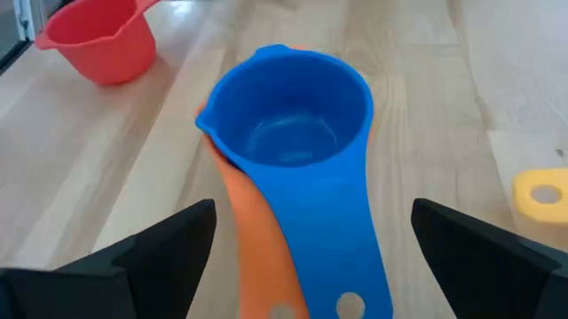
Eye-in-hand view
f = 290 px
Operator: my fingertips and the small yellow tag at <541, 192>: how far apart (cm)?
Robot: 11.6 cm
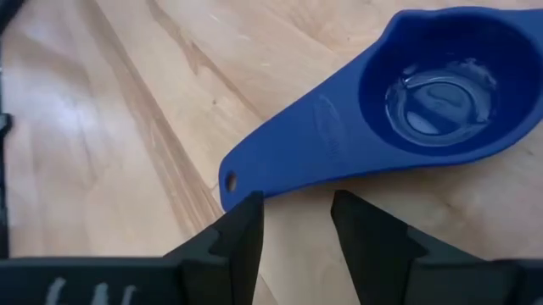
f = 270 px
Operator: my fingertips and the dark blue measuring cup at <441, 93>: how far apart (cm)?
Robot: 6.2 cm
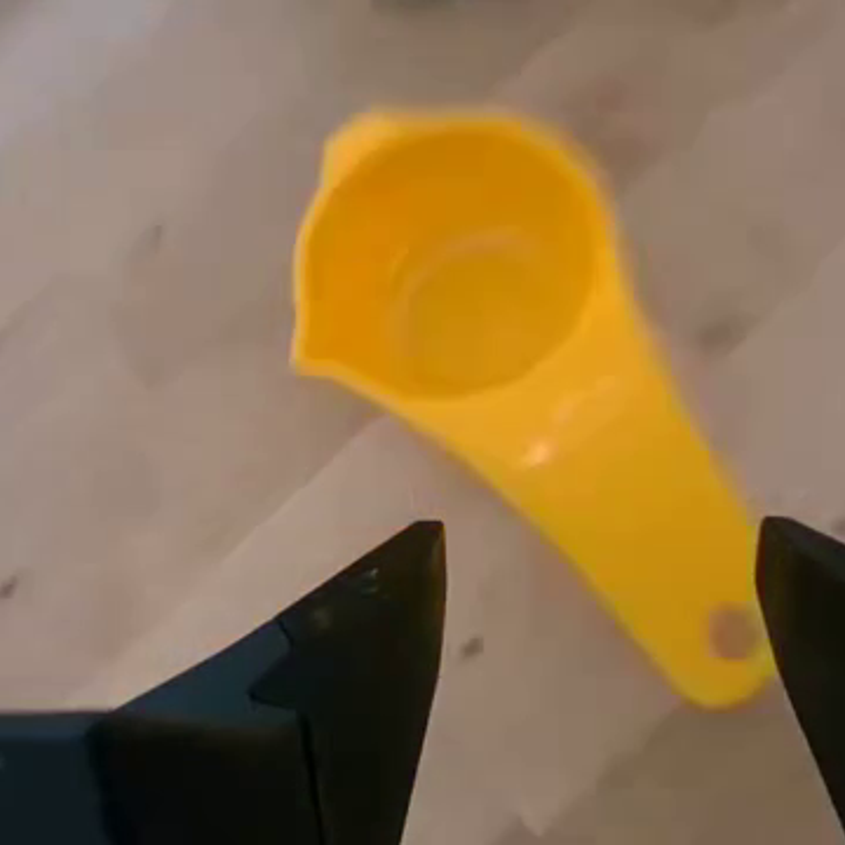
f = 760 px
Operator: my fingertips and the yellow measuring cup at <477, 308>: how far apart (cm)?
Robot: 8.4 cm
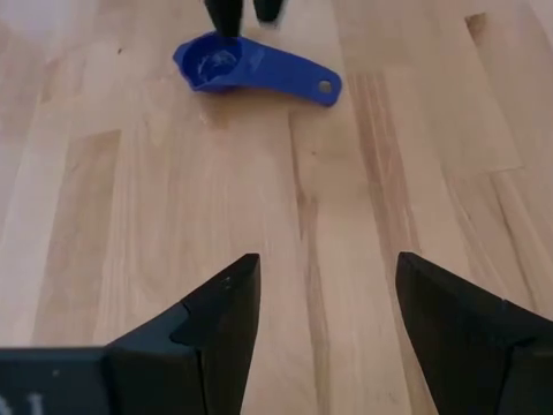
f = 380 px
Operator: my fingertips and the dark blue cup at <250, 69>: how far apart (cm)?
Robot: 20.2 cm
